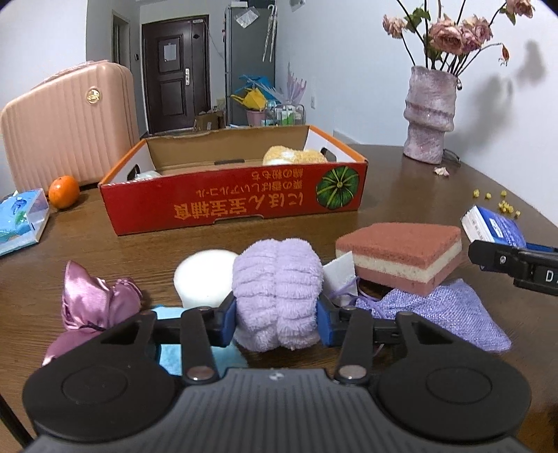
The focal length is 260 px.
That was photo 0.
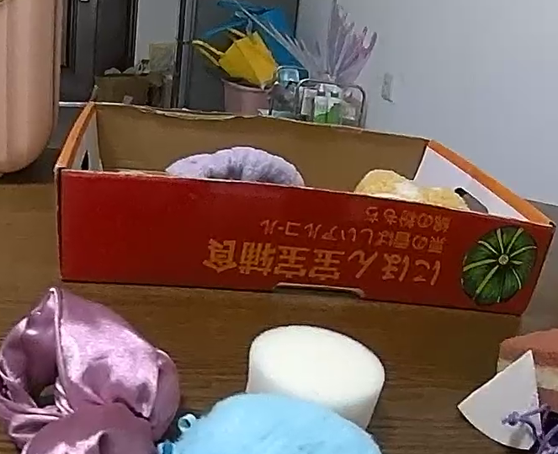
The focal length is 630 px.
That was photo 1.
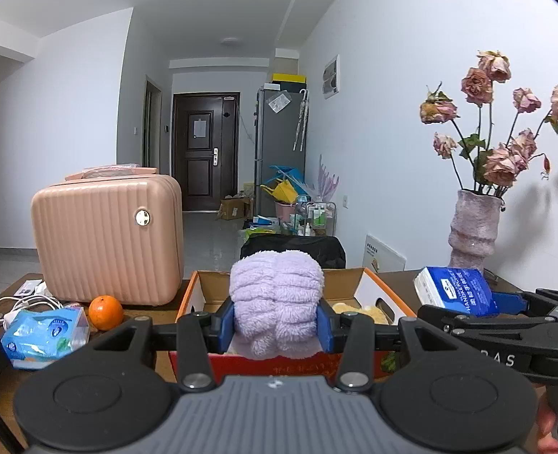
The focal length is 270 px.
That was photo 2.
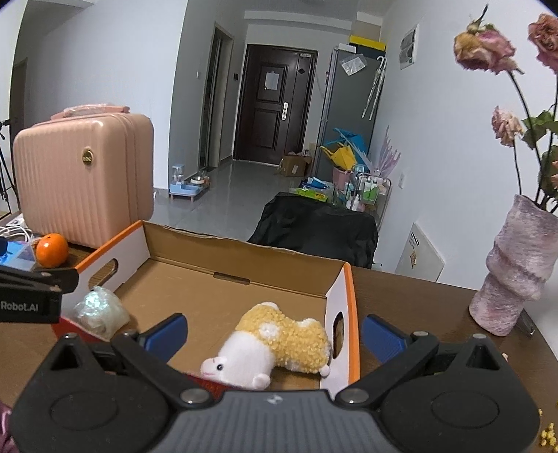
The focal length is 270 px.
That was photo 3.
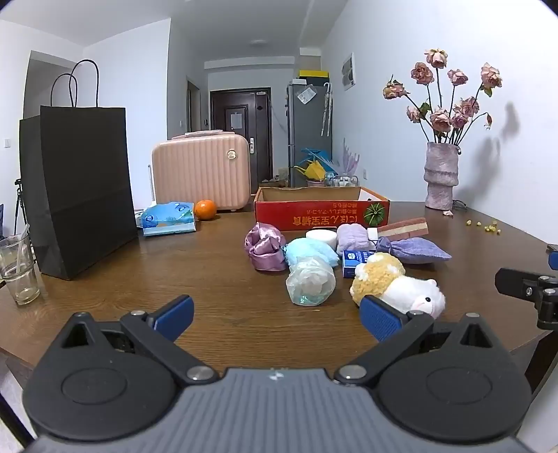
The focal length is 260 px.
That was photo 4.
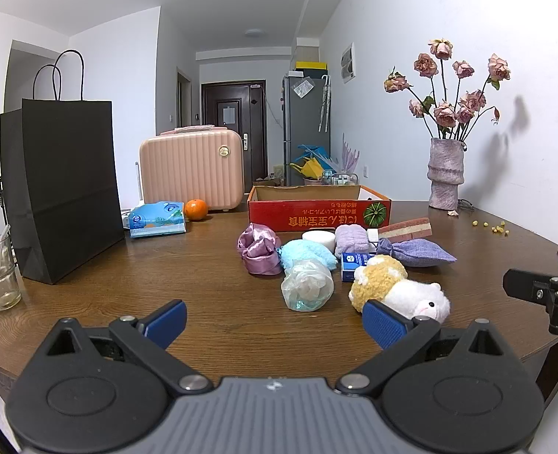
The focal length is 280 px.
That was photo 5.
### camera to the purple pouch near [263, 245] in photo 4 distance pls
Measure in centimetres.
roughly 39.5 cm

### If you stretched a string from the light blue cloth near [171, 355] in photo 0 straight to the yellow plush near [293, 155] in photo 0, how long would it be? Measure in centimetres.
roughly 30.4 cm

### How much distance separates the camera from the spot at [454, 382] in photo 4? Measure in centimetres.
roughly 4.6 cm

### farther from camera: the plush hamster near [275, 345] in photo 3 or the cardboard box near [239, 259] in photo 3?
the cardboard box

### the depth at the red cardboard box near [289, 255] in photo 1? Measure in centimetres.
roughly 38.1 cm

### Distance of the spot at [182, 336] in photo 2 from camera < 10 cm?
yes

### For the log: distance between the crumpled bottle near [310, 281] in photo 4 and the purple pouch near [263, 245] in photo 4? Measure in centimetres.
roughly 11.0 cm

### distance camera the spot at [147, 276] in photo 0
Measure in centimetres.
roughly 23.1 cm

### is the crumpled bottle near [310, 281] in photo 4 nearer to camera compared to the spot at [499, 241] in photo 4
yes

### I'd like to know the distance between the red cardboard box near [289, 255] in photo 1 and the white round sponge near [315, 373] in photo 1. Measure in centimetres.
roughly 13.3 cm

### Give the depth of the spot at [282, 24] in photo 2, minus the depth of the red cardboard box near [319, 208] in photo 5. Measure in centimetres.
190.2 cm

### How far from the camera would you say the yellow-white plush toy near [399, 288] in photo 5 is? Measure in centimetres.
roughly 27.1 cm

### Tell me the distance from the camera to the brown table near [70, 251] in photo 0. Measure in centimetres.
roughly 25.6 cm

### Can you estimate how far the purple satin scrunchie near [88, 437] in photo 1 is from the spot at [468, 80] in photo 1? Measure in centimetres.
roughly 154.5 cm

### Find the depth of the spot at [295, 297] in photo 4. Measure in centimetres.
roughly 32.0 cm

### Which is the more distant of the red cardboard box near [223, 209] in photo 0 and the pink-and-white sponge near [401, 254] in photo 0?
the red cardboard box

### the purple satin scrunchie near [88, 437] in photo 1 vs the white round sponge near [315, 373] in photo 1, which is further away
the white round sponge

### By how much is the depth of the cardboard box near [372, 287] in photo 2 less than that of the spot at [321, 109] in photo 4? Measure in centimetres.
258.1 cm

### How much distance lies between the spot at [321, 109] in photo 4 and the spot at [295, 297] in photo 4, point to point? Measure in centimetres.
roughly 323.7 cm

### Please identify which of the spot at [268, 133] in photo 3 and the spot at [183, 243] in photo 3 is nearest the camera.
the spot at [183, 243] in photo 3

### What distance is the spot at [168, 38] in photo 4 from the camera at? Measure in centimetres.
roughly 223.1 cm

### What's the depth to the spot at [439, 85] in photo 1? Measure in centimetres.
roughly 169.5 cm

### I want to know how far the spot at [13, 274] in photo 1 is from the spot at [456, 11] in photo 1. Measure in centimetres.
roughly 152.5 cm

